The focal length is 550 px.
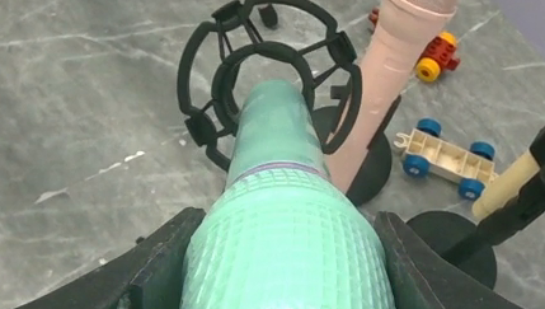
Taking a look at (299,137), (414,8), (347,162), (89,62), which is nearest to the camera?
(299,137)

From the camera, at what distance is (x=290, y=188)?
122mm

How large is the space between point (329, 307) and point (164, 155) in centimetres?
50.1

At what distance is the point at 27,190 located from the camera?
0.549 metres

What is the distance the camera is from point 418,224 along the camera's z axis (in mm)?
556

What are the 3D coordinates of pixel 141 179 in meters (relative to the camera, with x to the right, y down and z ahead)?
(-0.130, 0.025, 0.564)

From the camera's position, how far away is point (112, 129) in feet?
1.917

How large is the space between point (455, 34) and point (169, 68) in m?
0.356

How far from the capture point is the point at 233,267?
103 mm

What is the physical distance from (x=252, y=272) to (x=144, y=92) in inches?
20.92

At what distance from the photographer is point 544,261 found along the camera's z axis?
0.565m

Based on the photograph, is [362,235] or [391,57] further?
[391,57]

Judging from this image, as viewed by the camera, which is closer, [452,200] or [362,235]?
[362,235]

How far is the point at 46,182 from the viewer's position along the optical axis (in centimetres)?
55.4

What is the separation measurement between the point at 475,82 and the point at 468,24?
87 mm

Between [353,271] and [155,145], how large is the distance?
0.499m

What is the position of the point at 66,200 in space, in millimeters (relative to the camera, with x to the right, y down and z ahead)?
(-198, 44, 548)

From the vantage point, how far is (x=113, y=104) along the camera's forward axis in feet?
1.958

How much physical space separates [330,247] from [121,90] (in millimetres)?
535

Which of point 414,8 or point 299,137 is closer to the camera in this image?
point 299,137

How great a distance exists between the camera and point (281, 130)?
18.9cm

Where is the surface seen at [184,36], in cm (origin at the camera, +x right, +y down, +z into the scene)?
(-10.0, -13.6, 64.1)

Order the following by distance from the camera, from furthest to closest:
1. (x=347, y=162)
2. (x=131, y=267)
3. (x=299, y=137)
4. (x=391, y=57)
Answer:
(x=347, y=162) > (x=391, y=57) > (x=299, y=137) > (x=131, y=267)
